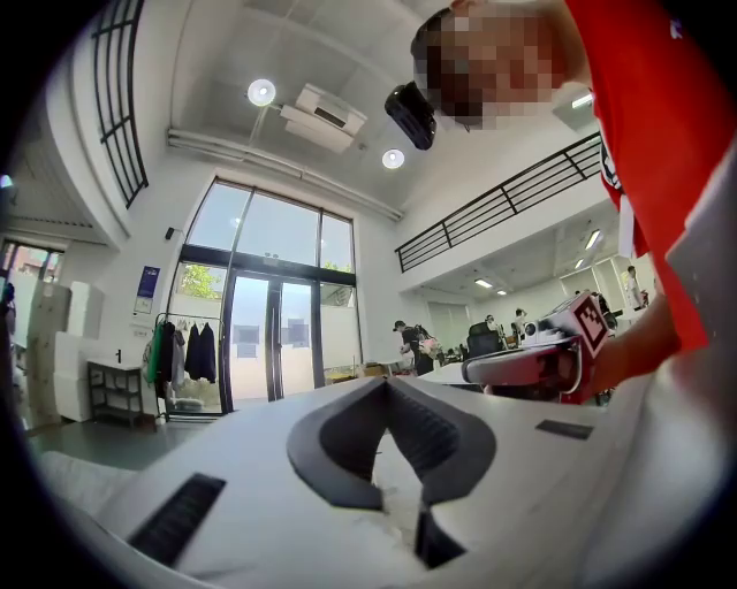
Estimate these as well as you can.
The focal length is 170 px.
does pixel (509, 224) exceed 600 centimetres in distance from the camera No
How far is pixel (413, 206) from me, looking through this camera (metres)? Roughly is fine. Its depth is about 3.89 metres.
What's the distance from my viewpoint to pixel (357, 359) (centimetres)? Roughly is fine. I'd say 311 centimetres.
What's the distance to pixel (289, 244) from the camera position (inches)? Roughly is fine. Roughly 116 inches.
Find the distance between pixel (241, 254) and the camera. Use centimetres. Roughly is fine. Its depth is about 233 centimetres.
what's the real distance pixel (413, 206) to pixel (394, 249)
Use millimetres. That's roughly 1153 millimetres.
